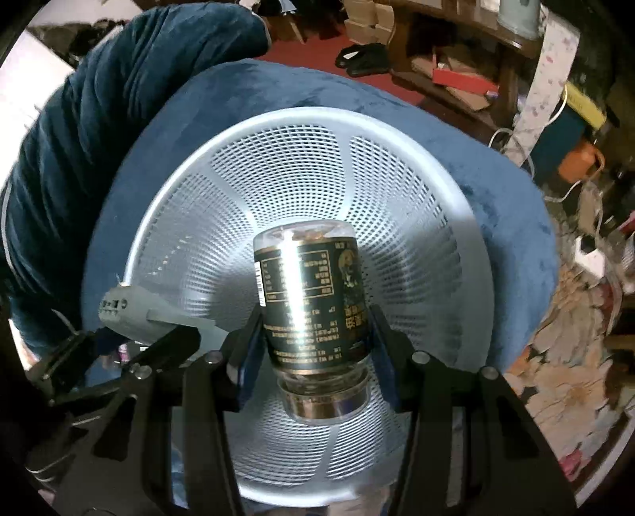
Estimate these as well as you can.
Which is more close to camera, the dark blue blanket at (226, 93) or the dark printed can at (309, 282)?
The dark printed can.

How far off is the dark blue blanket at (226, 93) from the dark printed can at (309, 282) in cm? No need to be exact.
38 cm.

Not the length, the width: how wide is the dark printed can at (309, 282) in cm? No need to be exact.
4 cm.

